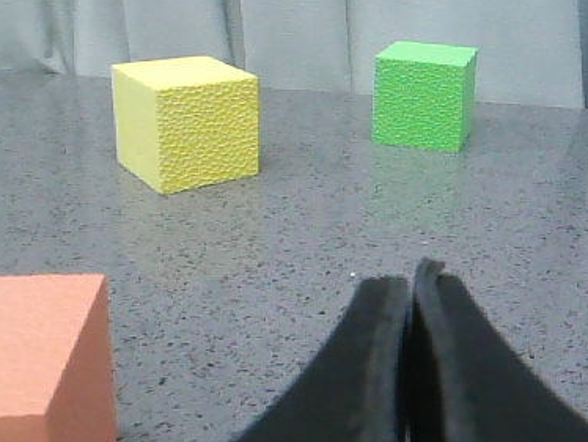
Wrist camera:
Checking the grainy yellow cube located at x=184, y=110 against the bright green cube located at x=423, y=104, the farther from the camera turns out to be the bright green cube.
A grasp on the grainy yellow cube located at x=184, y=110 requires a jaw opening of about 3.2 inches.
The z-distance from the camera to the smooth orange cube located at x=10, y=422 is 6.2 inches.
